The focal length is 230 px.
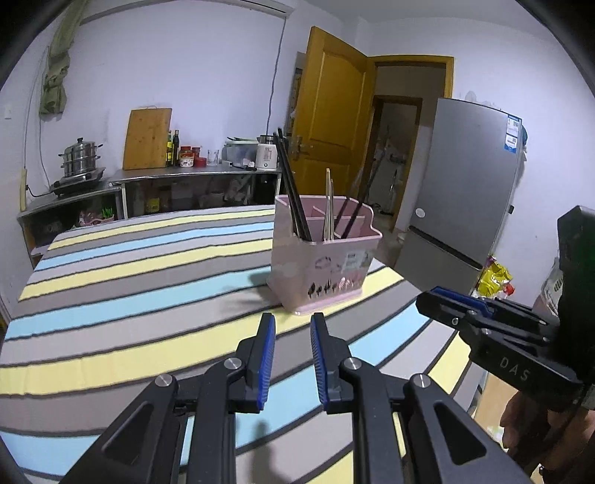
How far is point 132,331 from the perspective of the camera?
227 mm

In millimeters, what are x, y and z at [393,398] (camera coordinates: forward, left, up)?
(64, -34, -48)

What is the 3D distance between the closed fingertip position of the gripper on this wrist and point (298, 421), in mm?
127

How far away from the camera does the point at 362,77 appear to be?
4.897 feet

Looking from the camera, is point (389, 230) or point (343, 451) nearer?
point (343, 451)

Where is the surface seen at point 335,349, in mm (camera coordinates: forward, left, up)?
(89, -17, -37)

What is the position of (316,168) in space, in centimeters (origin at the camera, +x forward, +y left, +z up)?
(173.6, -17.3, 74.0)

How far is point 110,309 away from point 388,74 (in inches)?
153.83

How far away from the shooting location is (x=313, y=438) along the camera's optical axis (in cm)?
16.2

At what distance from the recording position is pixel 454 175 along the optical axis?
2.894 feet

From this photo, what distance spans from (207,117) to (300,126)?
27.66 inches

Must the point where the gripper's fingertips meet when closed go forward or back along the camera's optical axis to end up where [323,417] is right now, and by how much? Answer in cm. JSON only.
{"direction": "forward", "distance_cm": 5.3}

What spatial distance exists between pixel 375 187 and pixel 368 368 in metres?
3.968

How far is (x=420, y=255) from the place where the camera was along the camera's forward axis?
3.736ft

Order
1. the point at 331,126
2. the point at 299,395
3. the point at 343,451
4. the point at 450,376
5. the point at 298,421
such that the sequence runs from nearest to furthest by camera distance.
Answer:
1. the point at 343,451
2. the point at 298,421
3. the point at 299,395
4. the point at 450,376
5. the point at 331,126

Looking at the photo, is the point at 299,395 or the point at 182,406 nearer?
the point at 182,406

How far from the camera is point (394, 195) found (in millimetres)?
3684

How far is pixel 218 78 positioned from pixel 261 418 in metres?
1.930

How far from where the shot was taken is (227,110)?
4.664 ft

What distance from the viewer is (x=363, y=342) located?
28.3 centimetres

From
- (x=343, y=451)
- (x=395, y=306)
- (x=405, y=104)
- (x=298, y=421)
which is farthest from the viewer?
(x=405, y=104)

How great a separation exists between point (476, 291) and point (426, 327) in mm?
1080

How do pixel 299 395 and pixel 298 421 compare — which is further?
pixel 299 395

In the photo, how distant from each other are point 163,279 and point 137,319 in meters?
0.098

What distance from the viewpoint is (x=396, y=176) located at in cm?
358.1

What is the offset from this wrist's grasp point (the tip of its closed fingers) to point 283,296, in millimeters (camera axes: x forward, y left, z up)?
(196, 15, -17)

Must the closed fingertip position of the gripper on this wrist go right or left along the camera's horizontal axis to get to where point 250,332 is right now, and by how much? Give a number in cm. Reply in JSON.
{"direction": "left", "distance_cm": 5.5}
